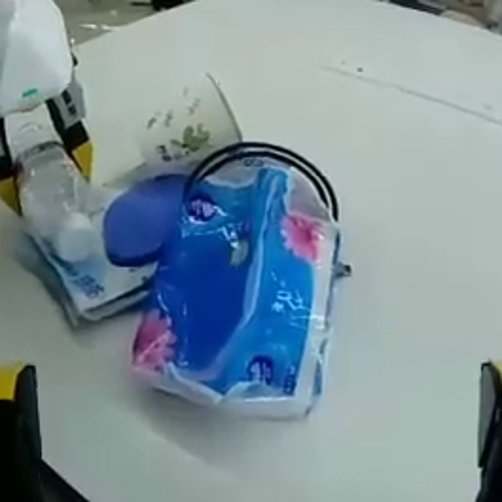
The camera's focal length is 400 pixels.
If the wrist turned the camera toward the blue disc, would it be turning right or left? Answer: left
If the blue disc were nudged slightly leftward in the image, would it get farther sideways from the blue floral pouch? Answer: yes
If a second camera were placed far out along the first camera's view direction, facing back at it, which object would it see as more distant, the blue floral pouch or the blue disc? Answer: the blue floral pouch
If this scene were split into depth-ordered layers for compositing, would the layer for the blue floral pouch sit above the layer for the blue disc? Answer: yes
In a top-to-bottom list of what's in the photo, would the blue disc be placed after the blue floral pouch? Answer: no
